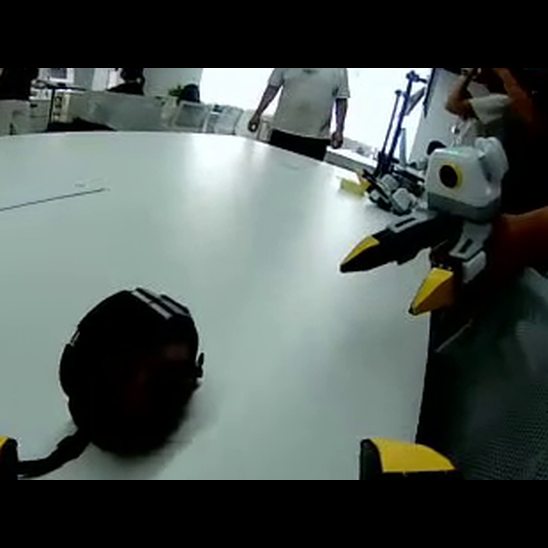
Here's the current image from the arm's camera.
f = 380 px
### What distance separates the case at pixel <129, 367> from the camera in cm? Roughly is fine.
17 cm

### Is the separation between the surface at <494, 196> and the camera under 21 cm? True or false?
false

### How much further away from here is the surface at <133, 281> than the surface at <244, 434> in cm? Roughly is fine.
13 cm

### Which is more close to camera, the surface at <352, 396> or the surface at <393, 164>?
the surface at <352, 396>

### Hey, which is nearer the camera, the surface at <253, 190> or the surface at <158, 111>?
the surface at <253, 190>

